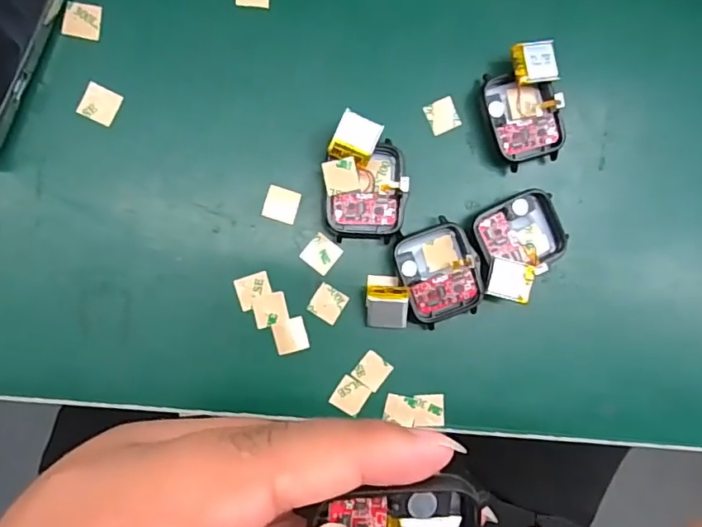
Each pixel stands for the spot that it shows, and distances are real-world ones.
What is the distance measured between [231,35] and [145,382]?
0.165 meters

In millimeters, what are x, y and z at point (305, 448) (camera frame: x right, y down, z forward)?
(-10, 42, 120)

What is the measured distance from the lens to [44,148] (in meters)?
0.236

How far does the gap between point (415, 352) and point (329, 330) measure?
4.4 centimetres

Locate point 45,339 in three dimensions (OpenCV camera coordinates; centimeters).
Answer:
(-13.5, 3.4, 23.5)

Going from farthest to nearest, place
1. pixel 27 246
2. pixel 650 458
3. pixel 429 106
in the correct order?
pixel 650 458, pixel 429 106, pixel 27 246

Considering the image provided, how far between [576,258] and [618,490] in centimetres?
93.3

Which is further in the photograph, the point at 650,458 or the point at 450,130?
the point at 650,458

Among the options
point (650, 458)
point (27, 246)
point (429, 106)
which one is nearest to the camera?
point (27, 246)

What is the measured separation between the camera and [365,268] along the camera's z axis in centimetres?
25.8

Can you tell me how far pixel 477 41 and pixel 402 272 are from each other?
0.123m

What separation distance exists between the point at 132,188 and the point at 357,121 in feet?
0.344

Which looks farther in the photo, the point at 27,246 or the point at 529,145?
the point at 529,145

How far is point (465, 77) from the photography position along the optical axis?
26.6cm

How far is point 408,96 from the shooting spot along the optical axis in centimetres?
26.2

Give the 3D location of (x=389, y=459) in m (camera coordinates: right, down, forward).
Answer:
(0.009, 0.046, 0.123)

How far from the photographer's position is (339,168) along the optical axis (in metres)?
0.242

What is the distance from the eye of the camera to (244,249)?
24.8 cm

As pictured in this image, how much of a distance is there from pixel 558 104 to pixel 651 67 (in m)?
0.076

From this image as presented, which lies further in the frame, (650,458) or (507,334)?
(650,458)

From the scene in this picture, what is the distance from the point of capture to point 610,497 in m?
1.007

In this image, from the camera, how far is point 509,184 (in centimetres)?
27.0

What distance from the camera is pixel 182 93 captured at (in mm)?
246
